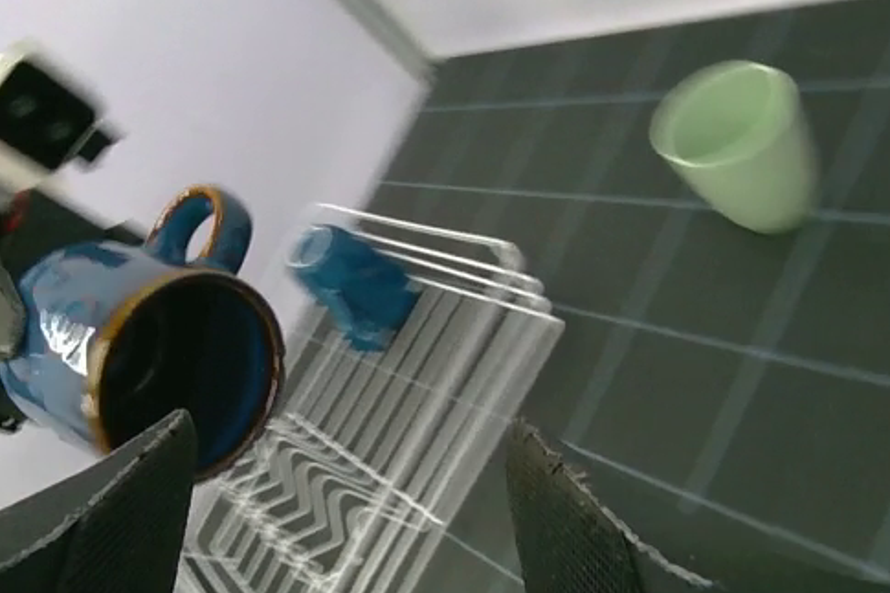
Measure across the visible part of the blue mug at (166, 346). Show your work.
Physical size ≈ 8.0 cm
Endpoints: (26, 412), (264, 302)
Size in pixels = √((264 − 26)² + (412 − 302)²) = 262 px
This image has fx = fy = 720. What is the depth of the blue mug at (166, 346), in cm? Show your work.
Depth = focal length × physical size / size in pixels = 720 × 8.0 / 262 = 22.0 cm
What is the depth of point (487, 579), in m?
0.56
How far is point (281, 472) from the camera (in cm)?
78.2
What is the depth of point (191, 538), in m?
0.86
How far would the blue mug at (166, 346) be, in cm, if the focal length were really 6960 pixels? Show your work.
Depth = focal length × physical size / size in pixels = 6960 × 8.0 / 262 = 212.5 cm
